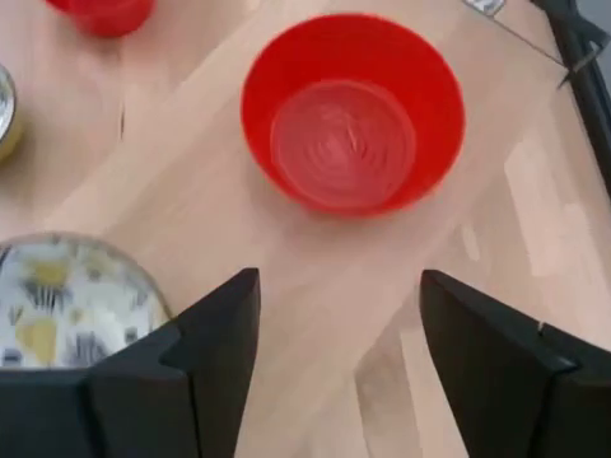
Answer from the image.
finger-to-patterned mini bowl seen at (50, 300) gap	189 mm
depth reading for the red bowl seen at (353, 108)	260 mm
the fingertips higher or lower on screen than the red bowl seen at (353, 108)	lower
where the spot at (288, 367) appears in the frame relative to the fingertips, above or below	below
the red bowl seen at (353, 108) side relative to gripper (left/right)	right
